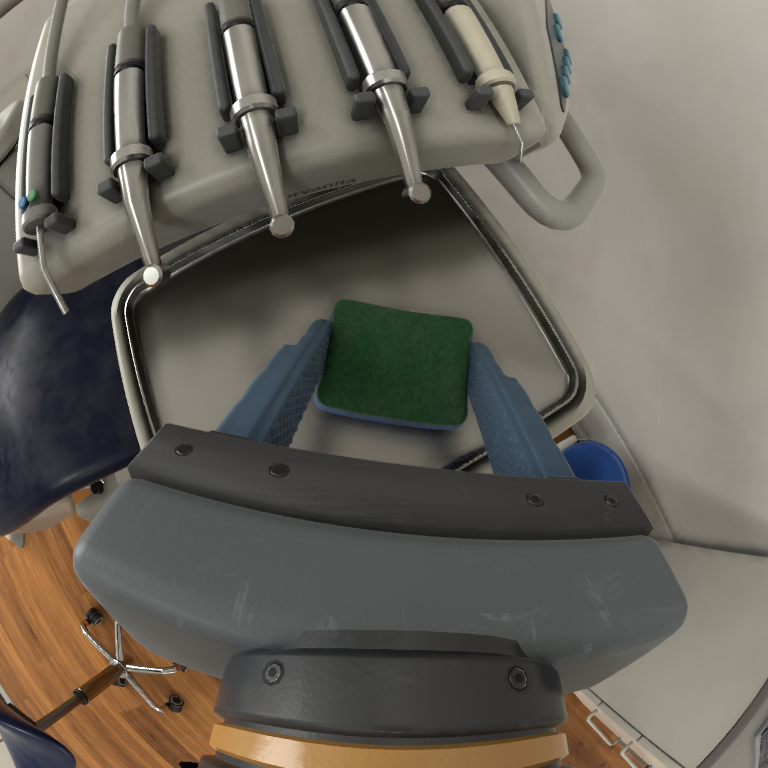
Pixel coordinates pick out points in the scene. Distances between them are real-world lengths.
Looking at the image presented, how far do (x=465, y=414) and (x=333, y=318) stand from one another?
93mm

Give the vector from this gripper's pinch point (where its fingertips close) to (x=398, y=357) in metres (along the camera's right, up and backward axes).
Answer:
(-0.001, -0.006, 0.007)

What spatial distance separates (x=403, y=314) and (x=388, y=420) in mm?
64

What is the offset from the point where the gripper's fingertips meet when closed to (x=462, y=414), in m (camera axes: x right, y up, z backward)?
(0.034, -0.038, 0.018)

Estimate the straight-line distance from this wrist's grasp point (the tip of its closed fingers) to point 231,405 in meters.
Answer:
0.121

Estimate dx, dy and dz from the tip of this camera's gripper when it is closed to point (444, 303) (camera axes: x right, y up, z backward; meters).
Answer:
(0.035, 0.038, -0.043)

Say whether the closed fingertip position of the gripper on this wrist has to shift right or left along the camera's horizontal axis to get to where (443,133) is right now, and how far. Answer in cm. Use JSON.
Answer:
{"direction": "right", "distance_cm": 2.3}

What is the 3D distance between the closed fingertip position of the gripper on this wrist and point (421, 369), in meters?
0.020

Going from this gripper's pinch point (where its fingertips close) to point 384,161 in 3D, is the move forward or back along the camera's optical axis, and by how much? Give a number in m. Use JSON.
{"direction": "back", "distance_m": 0.038}

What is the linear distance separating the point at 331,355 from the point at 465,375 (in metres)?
0.076

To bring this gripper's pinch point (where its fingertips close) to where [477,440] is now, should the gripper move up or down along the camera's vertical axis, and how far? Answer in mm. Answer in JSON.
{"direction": "down", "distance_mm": 59}

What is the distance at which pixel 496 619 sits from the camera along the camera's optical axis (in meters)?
0.046

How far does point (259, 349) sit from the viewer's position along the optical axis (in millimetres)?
235

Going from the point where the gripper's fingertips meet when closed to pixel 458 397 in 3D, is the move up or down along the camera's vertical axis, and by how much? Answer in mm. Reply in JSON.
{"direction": "down", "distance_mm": 28}

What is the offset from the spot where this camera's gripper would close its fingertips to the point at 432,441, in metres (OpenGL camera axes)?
(0.023, -0.059, -0.021)

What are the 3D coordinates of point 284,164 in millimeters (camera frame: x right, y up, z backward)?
(-49, 108, -145)

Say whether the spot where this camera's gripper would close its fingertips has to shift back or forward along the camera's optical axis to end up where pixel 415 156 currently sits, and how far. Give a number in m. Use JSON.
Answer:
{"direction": "back", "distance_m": 0.068}

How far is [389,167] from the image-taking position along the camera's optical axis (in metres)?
0.181

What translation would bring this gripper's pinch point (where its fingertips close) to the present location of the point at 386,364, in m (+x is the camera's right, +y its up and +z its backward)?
(-0.008, -0.010, 0.009)

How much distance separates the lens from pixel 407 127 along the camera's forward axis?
0.431 feet
